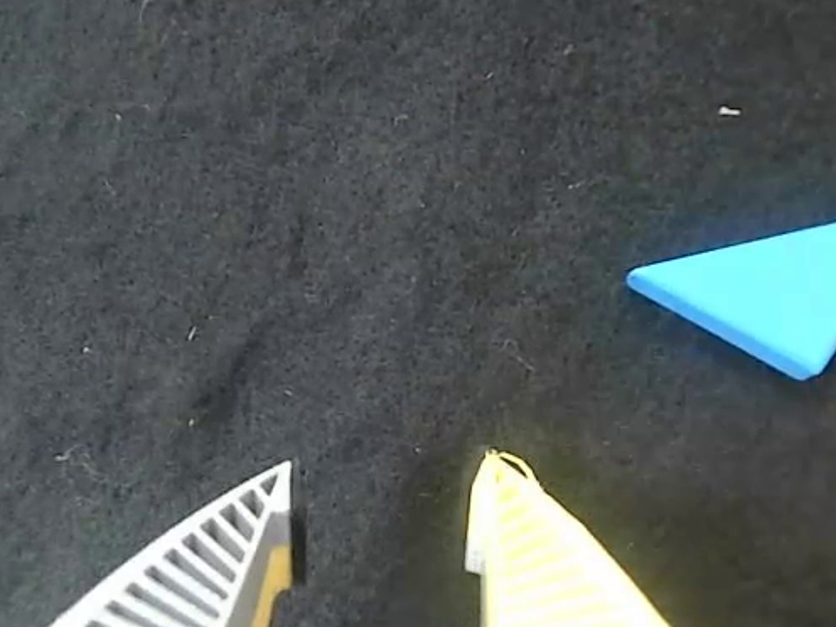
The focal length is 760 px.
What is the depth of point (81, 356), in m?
0.165
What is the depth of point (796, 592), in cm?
12.6
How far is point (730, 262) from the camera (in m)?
0.130
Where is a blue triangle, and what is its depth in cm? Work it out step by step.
Location: (782, 292)
Edges: (756, 239), (787, 375)
Size in pixels = sqrt((787 - 756)**2 + (375 - 239)**2) = 139 px
Physical size ~ 2.3 cm
Distance = focal length * physical size / size in pixels = 760 * 2.3 / 139 = 12.6 cm
